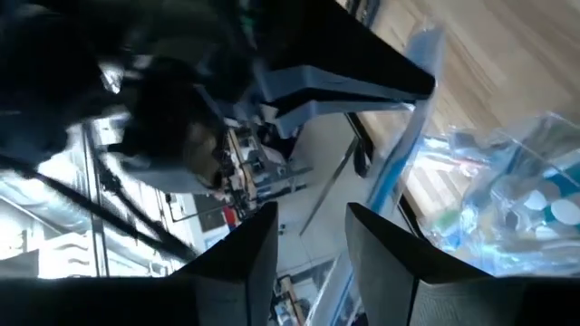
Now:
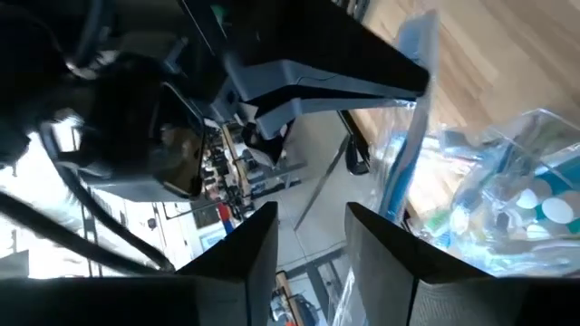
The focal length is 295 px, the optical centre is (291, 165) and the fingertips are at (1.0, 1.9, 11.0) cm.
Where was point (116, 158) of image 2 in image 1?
[154, 151]
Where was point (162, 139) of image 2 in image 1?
[192, 135]
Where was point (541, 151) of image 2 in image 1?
[549, 154]
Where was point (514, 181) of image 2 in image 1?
[522, 182]
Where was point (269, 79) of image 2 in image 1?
[290, 82]
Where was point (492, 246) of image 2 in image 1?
[501, 245]
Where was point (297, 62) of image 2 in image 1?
[316, 67]
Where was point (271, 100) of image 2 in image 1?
[290, 102]
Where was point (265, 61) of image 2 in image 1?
[288, 66]
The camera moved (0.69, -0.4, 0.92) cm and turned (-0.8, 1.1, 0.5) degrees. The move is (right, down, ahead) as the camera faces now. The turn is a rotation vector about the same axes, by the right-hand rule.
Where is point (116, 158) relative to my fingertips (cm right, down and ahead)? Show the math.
In image 1: (154, 151)
Lens distortion: small
With the camera's turn undone = (154, 151) rotated by (0.8, -1.1, -0.5) degrees = (147, 148)
Shift in x = 147 - 116 = 31 px
Pixels from centre = 147 - 291 = -144 px
Depth = (focal length × move right - pixels from centre × move ahead) / shift = (295 × 0.69 - (-144) × 0.92) / 31 = (203.55 - (-132.48)) / 31 = 336.03 / 31 = 10.8 cm
Right of the camera = (x - centre x) × depth / focal length = (116 - 291) × 10.8 / 295 = -6.4 cm
Down from the camera = (y - centre y) × depth / focal length = (158 - 165) × 10.8 / 295 = -0.3 cm
Offset = (right, down, depth) - fingertips = (-6.4, -0.3, 10.8) - (1.0, 1.9, 11.0) = (-7.4, -2.2, -0.2) cm
Would the fingertips close on that exact spot? no
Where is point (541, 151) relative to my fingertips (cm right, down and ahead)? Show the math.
In image 1: (549, 154)
Lens distortion: small
With the camera's turn undone = (549, 154) rotated by (0.8, -1.1, -0.5) degrees = (539, 148)
Shift in y = 148 - 151 = -3 px, too small to triangulate
Depth ≈ 25.7 cm
Right of the camera ≈ 22.1 cm
Down from the camera ≈ -1.2 cm
Offset = (right, down, depth) - fingertips = (22.1, -1.2, 25.7) - (1.0, 1.9, 11.0) = (21.1, -3.1, 14.7) cm
Would the fingertips close on that exact spot? no
